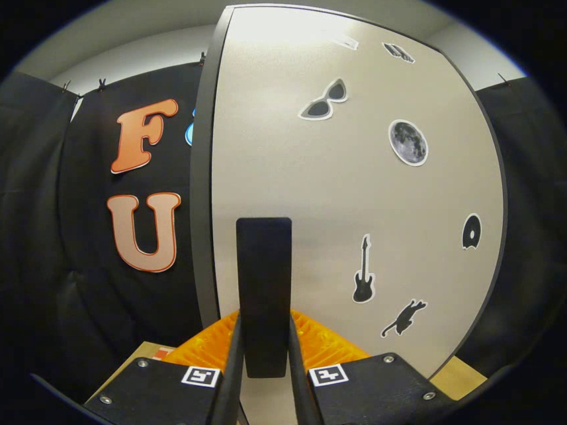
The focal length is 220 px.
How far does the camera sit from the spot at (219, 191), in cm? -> 15.1 cm
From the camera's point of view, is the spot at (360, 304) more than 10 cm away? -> yes
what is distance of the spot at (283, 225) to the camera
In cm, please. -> 11.9 cm
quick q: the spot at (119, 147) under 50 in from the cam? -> yes
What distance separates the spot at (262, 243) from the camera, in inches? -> 4.6 in
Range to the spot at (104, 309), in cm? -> 57.7 cm
